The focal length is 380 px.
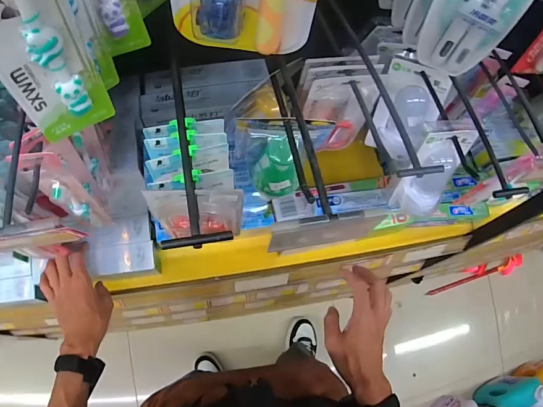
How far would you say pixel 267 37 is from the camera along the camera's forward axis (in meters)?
0.23

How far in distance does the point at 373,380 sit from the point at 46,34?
0.46 metres

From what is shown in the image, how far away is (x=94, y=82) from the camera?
194 mm

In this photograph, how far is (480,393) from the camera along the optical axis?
1234 mm

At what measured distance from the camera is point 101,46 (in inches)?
8.08

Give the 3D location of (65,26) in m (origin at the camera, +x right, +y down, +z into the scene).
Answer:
(-0.093, -0.087, 0.147)

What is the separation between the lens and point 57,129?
0.21 m

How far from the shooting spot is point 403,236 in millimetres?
640

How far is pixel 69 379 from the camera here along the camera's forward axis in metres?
0.38

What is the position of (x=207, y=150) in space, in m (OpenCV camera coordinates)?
(-0.053, -0.045, 0.315)

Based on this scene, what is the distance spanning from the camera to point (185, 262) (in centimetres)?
59.3

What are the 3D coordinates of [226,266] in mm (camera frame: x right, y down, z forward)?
(-72, 102, 608)

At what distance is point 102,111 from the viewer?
0.22 m
